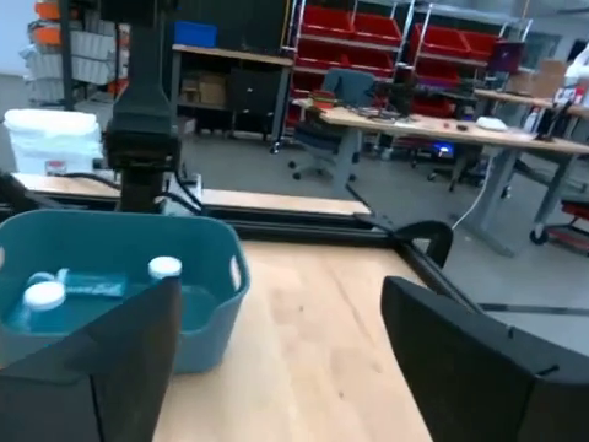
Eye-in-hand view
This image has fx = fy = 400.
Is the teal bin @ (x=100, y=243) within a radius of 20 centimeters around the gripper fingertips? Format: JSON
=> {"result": false}
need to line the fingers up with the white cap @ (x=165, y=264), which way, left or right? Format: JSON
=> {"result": "left"}
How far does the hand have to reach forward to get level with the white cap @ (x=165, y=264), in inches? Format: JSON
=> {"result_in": 8.3}
